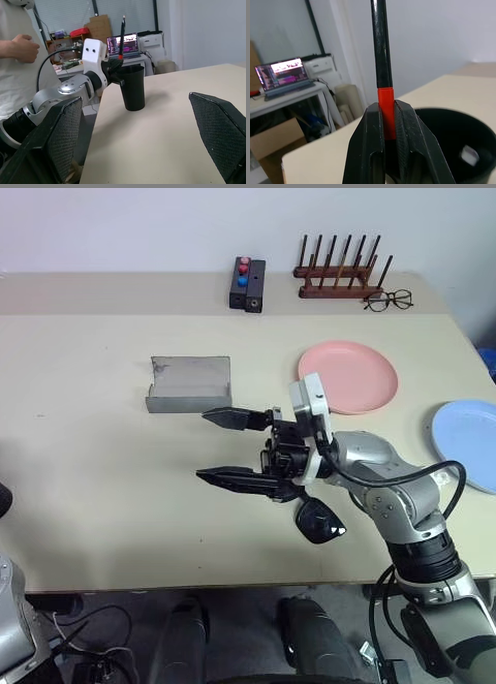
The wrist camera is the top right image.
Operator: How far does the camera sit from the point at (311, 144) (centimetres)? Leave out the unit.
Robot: 34.3
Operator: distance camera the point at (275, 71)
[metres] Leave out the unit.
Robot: 1.086
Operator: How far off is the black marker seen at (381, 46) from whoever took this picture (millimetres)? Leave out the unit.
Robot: 91
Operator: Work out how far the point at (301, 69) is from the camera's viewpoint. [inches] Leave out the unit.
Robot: 46.1
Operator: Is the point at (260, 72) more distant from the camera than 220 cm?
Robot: Nope.
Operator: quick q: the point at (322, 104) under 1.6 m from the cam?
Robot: Yep.
